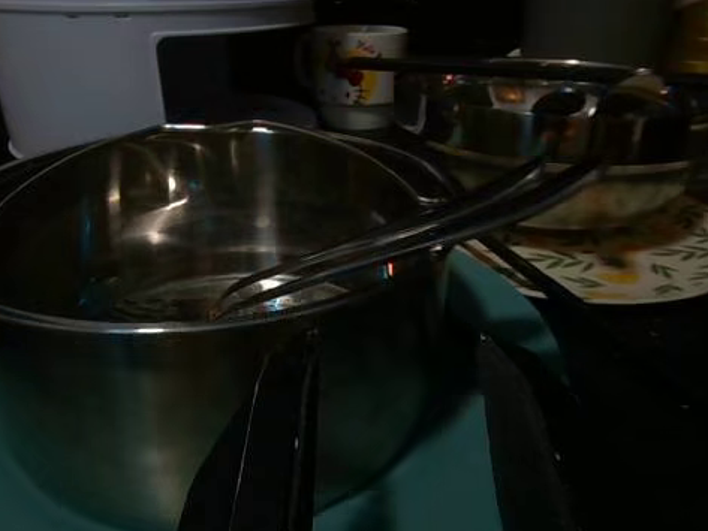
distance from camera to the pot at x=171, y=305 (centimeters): 22.8
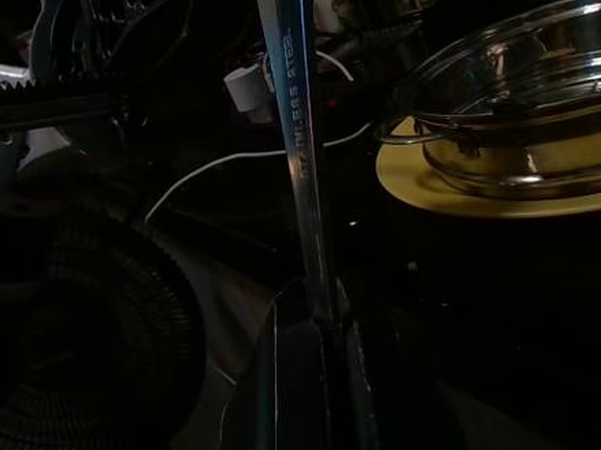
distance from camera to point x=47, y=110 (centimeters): 15.5
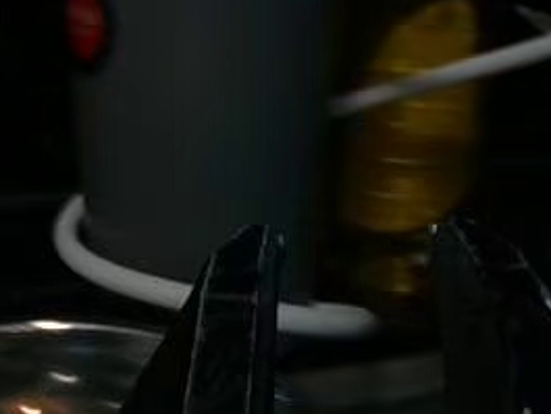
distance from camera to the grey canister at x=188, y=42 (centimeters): 33.4
